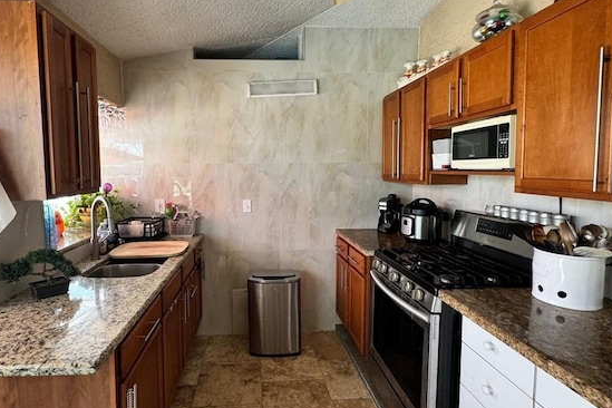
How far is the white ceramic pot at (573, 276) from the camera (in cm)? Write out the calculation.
Opposite edges: (531, 279), (605, 279)
Real size ~ 27.8 cm
Size in the image = 605 - 531 = 74 px
Focal length ~ 340 px
Depth = focal length * real size / size in the image = 340 * 27.8 / 74 = 127.7 cm
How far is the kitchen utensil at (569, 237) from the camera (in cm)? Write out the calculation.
Opposite edges: (562, 221), (573, 253)
Real size ~ 13.8 cm
Size in the image = sqrt((573 - 562)**2 + (253 - 221)**2) = 34 px
Depth = focal length * real size / size in the image = 340 * 13.8 / 34 = 138.0 cm
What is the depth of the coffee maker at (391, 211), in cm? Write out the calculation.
Opposite edges: (391, 193), (386, 233)
Real size ~ 34.6 cm
Size in the image = sqrt((391 - 386)**2 + (233 - 193)**2) = 40 px
Depth = focal length * real size / size in the image = 340 * 34.6 / 40 = 294.1 cm
